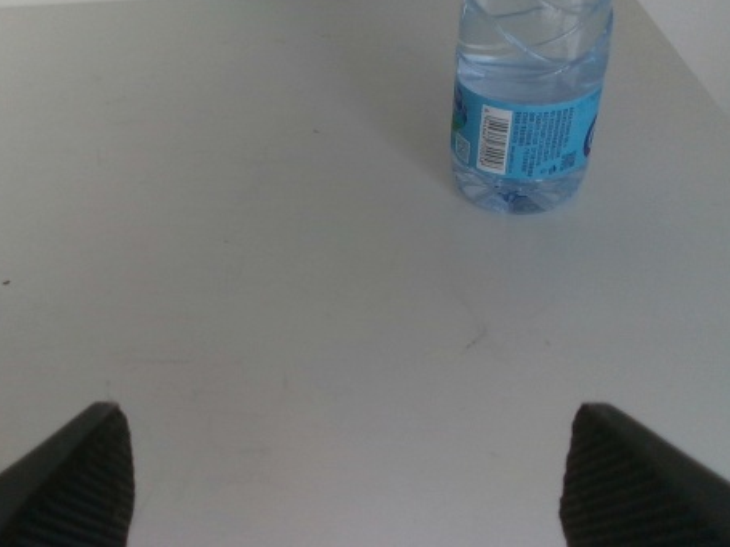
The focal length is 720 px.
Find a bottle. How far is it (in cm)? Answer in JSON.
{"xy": [538, 16], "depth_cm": 29.5}
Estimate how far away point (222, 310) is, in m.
0.314
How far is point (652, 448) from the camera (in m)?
0.097
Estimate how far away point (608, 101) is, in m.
0.429
